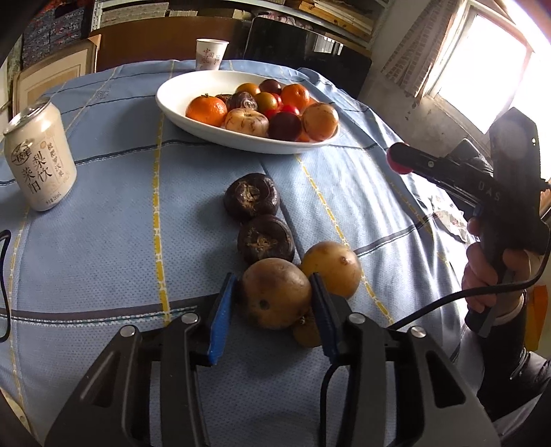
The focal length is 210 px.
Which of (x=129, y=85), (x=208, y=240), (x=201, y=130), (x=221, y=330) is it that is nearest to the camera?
(x=221, y=330)

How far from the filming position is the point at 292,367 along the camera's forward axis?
0.111m

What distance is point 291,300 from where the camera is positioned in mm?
102

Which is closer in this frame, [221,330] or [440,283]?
[221,330]

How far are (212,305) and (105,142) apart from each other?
229mm

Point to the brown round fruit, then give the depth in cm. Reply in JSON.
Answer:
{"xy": [276, 292], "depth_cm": 10.2}

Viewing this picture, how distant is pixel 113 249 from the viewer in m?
0.120

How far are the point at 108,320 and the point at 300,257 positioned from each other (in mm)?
148

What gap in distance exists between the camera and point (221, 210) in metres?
0.168

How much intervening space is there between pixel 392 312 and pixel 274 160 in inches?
7.65

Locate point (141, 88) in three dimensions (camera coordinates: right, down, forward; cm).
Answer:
(-24.0, -25.3, 26.9)

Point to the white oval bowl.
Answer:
[177, 109]

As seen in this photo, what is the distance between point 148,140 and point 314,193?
0.192 meters

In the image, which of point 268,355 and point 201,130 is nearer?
point 268,355

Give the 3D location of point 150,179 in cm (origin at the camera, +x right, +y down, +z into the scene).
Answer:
(-11.0, -4.2, 16.4)

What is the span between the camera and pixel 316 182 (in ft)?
0.747

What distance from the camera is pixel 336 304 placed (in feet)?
0.294

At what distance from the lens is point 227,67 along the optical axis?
0.421 meters

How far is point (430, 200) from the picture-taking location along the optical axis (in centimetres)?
31.0
